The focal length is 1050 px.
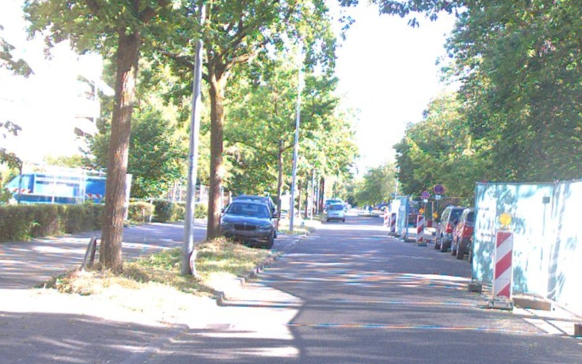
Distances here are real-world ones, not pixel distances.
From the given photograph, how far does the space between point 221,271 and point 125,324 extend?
28.2 ft

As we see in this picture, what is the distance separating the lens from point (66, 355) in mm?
10237

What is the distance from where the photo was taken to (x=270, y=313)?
1512 cm

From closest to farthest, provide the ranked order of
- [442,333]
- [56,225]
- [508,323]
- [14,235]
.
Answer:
1. [442,333]
2. [508,323]
3. [14,235]
4. [56,225]

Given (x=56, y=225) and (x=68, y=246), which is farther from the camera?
(x=56, y=225)

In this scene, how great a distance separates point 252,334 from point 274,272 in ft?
37.4

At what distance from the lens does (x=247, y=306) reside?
16.0 m

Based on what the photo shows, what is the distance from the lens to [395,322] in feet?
45.5

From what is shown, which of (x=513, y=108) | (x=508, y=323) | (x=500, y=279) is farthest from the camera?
(x=513, y=108)

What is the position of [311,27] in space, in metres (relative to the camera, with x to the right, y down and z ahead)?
(0.59, -4.24, 30.53)

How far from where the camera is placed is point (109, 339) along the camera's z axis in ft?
37.5

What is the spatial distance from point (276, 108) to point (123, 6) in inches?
1611

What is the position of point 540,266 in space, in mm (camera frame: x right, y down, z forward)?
(4141, 1330, 17191)

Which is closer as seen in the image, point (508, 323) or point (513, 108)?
point (508, 323)

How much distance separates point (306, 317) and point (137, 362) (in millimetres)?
4686

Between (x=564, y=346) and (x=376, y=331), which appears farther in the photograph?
(x=376, y=331)

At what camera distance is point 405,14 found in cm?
2151

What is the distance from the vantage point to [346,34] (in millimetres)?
26640

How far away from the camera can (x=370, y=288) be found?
64.3 feet

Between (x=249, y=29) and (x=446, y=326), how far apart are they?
616 inches

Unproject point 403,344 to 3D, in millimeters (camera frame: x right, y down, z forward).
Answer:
(1254, 1732, 11713)

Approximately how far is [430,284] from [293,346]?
30.8 ft

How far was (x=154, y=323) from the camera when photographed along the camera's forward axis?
42.9 ft
